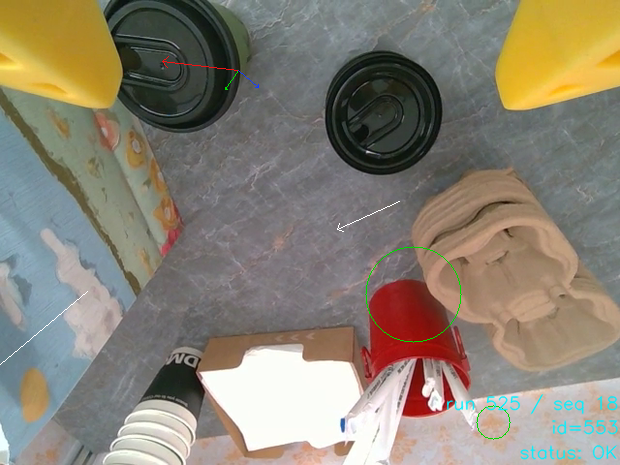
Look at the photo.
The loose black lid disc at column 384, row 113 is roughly 8.8 centimetres across.
